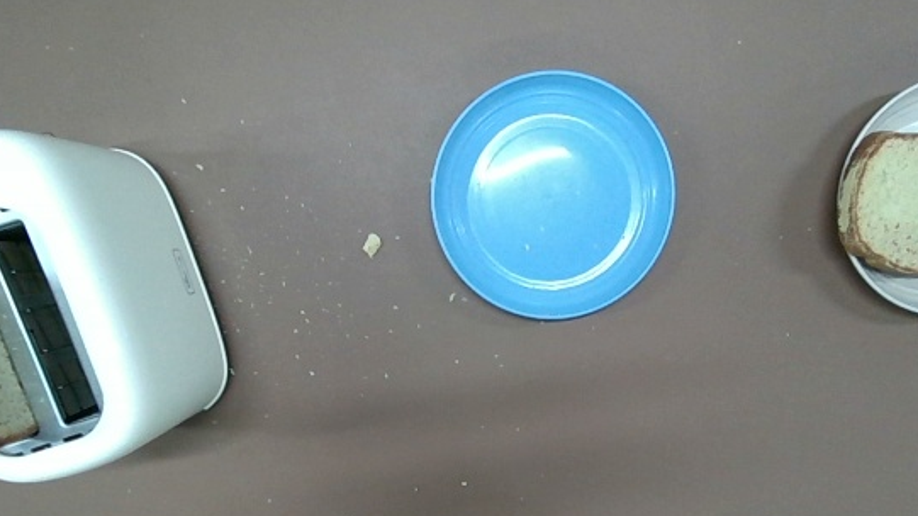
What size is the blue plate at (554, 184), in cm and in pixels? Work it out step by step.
Physical size ≈ 19.8 cm
Edges: (554, 72), (554, 318)
Size in pixels = 318 - 72 = 246 px
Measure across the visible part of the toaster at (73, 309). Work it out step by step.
Physical size ≈ 21.0 cm
Edges: (26, 133), (114, 459)
Size in pixels = sqrt((114 - 26)^2 + (459 - 133)^2) = 338 px
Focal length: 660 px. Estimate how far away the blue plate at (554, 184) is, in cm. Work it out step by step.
Depth = focal length * physical size / size in pixels = 660 * 19.8 / 246 = 53.1 cm
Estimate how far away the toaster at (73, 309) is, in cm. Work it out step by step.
Depth = focal length * physical size / size in pixels = 660 * 21.0 / 338 = 41.0 cm
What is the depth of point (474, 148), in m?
0.53
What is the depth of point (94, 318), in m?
0.41
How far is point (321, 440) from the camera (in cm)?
58.2
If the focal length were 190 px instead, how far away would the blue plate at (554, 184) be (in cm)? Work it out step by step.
Depth = focal length * physical size / size in pixels = 190 * 19.8 / 246 = 15.3 cm
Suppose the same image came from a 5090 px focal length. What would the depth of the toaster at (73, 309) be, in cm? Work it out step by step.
Depth = focal length * physical size / size in pixels = 5090 * 21.0 / 338 = 316.2 cm
